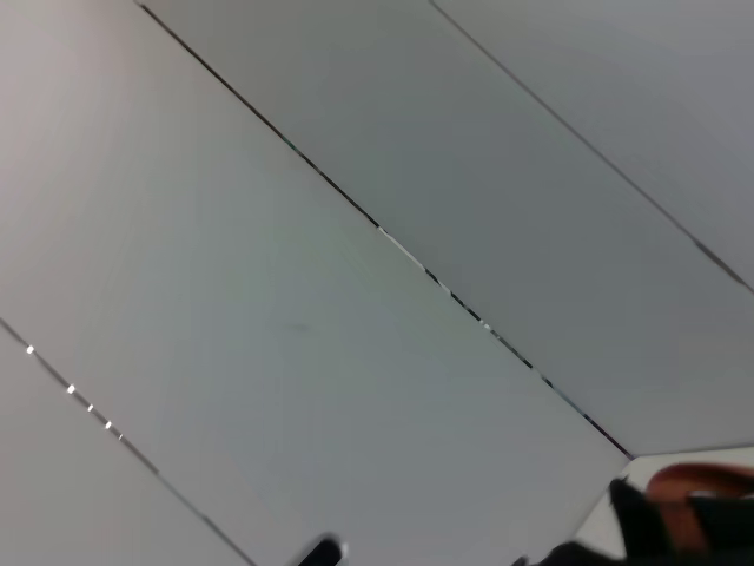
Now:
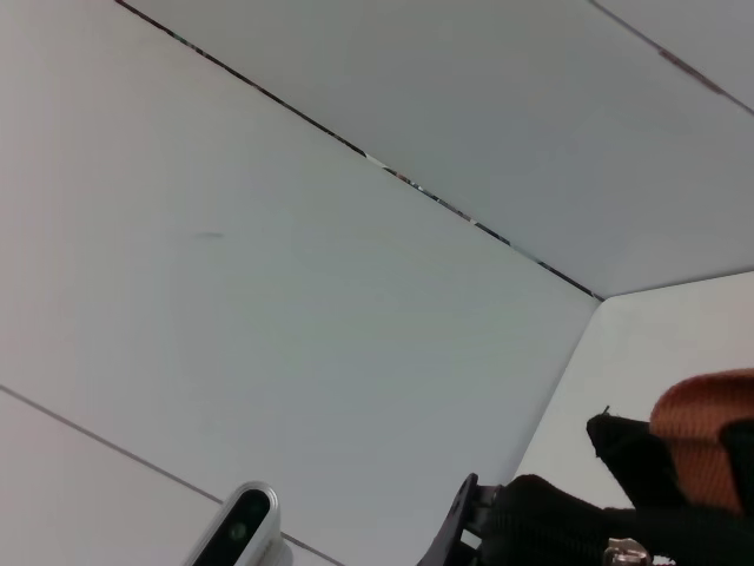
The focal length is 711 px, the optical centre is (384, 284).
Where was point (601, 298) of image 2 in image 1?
[632, 457]
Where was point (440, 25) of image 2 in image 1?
[526, 193]
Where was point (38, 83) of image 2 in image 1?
[196, 180]
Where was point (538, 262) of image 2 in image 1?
[579, 411]
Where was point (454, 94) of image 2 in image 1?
[528, 248]
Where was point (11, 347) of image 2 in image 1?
[117, 384]
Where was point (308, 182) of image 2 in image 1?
[390, 299]
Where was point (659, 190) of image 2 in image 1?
[689, 358]
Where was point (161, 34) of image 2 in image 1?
[300, 162]
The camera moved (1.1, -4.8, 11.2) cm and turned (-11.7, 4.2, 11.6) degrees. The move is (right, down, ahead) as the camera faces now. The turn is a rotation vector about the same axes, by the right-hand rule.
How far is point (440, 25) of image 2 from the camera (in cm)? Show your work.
Same point in image 1: (526, 193)
Lens distortion: small
With the camera's turn undone = (526, 193) rotated by (11.7, -4.2, -11.6) degrees = (442, 19)
Shift in y = 19 − 25 = -6 px, too small to triangulate
Depth ≈ 51.5 cm
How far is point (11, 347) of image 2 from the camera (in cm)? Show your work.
Same point in image 1: (117, 384)
Lens distortion: small
With the camera's turn undone = (117, 384) rotated by (11.7, -4.2, -11.6) degrees = (72, 297)
Shift in x = 72 − 11 = 61 px
Pixels from centre = 72 − 384 = -312 px
Depth = (focal length × move right − pixels from centre × move ahead) ÷ shift = (711 × 1.1 − (-312) × 11.2) ÷ 61 = (782.1 − (-3494.4)) ÷ 61 = 4276.5 ÷ 61 = 70.1 cm
